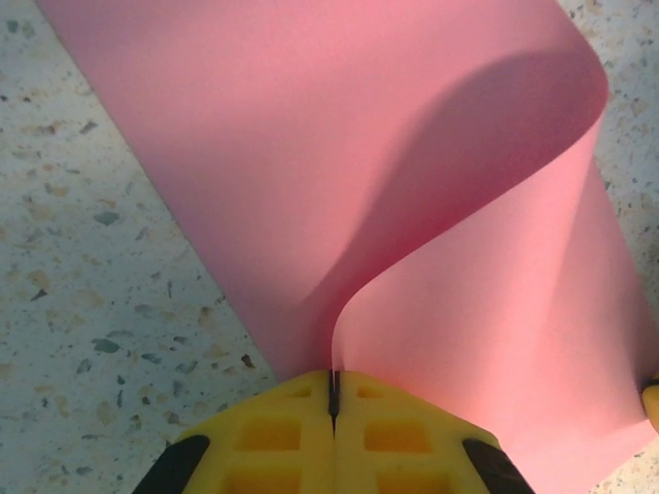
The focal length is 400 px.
Input: Using depth, how far is point (2, 189) from point (522, 221)? Use a full sentence.
Output: Taking depth into account, point (2, 189) and point (522, 221) are 0.115 m apart.
Input: is point (640, 217) behind point (2, 189) depth-wise
Output: yes
Input: What is the depth value of point (95, 204)? Use a full sentence.
Output: The range from the camera to point (95, 204) is 0.079 m.
Input: Does the camera see point (522, 221) at a greater distance than point (20, 286)?
Output: yes
Input: Estimate how far from the lens point (177, 21) is. Use a full sentence.
Output: Looking through the camera, point (177, 21) is about 0.078 m away.
Input: How far does the camera sit from point (642, 71)? Use a full sentence.
Output: The distance from the camera to point (642, 71) is 0.106 m.
Input: Point (177, 21) from point (95, 204), distance? Use a full sentence.
Output: Between point (177, 21) and point (95, 204), the distance is 0.040 m.
